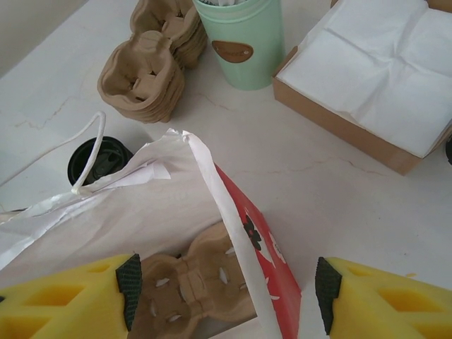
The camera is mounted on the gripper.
Operator: What is the lateral distance, with direction, from the gripper tips to the brown cardboard carrier at (191,282) (inches)? Count left as positive.
Robot: 1.7
Operator: How much does the wrist need to advance for the fingertips to be even with the brown cardboard carrier at (191,282) (inches)?
Robot: 6.4
